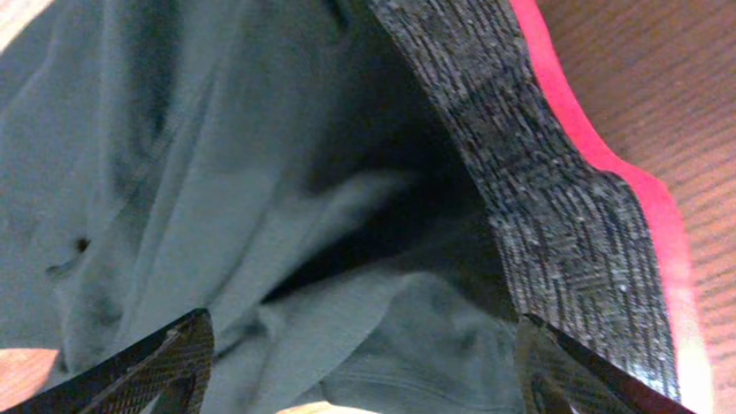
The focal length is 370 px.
Depth estimate for the dark cloth at pixel (225, 145), please. Use m. Format: JSON

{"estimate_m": 0.189}

Which side of the fingers is the dark cloth at pixel (225, 145) on, and how far over (m)? Format: JSON Count right as positive.

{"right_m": -0.071}

Do the fingers need to come up or go down in the wrist cam's view to aim at the dark cloth at pixel (225, 145)? Format: JSON

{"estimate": "up"}

